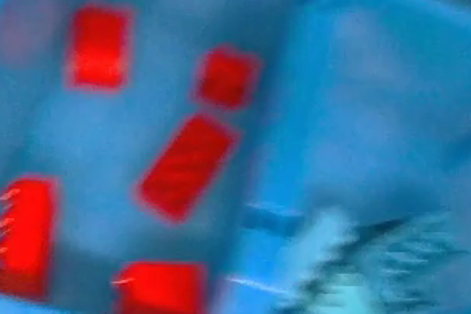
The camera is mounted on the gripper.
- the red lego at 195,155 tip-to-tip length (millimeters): 64
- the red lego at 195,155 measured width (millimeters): 32
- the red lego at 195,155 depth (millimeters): 363
